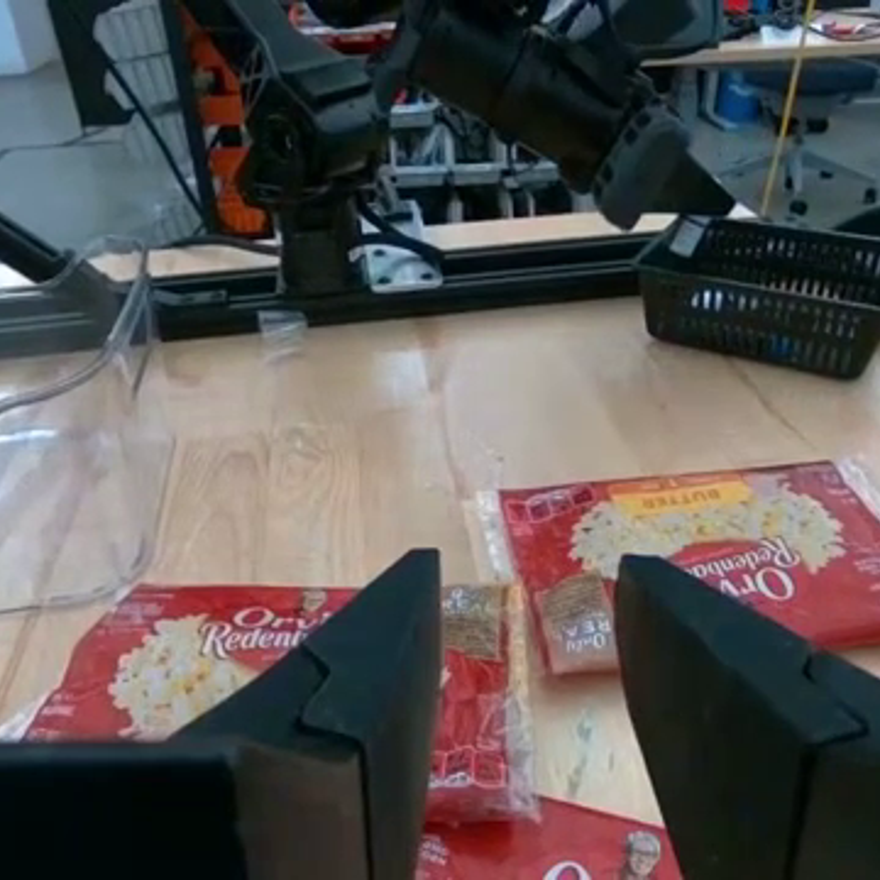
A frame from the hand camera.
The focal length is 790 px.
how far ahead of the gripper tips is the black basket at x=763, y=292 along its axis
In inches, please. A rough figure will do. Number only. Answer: 14
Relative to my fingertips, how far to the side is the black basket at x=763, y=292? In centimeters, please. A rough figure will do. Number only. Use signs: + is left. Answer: -17
